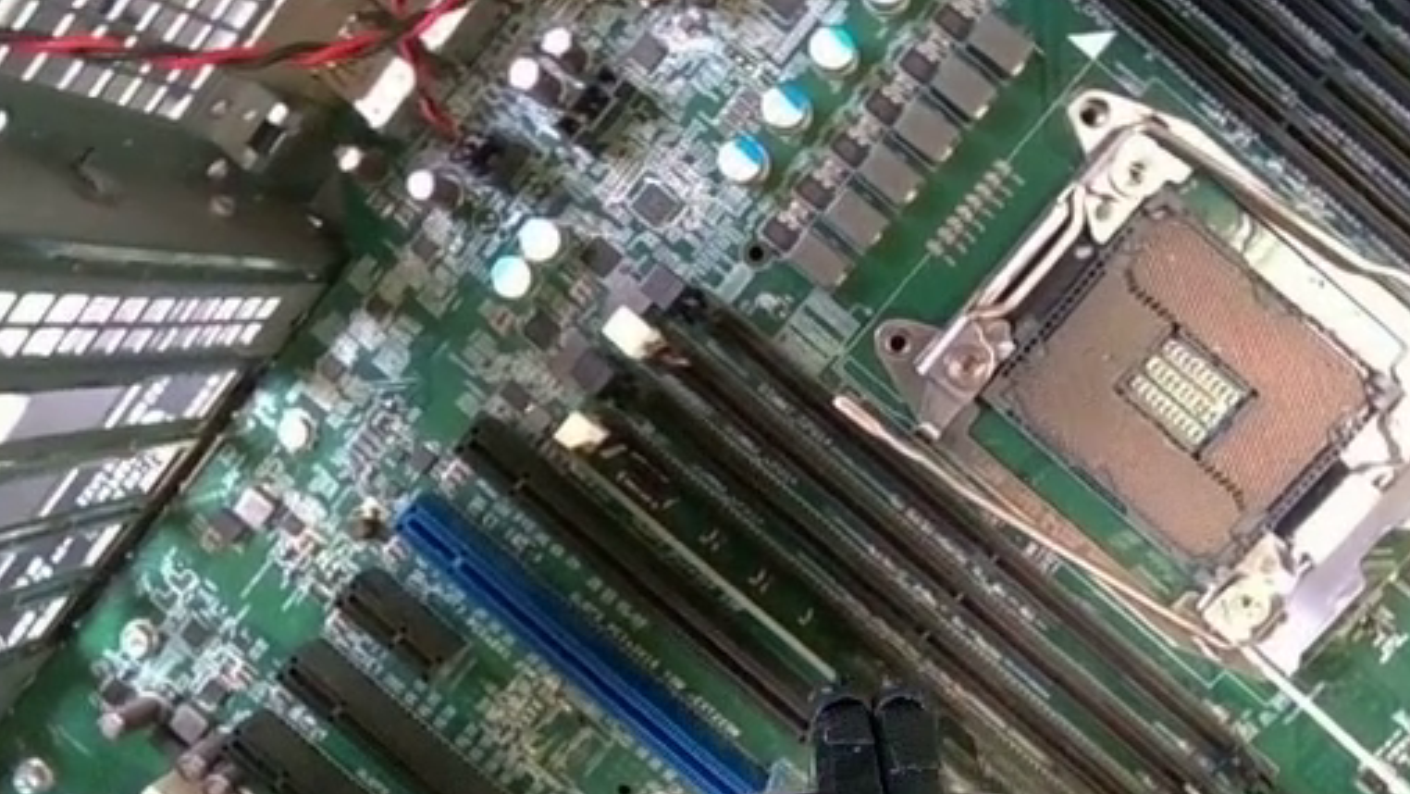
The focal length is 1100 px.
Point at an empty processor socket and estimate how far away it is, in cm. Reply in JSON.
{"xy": [1194, 395], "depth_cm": 20.6}
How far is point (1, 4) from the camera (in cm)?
13.7
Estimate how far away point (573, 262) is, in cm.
21.5
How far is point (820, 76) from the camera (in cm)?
20.7
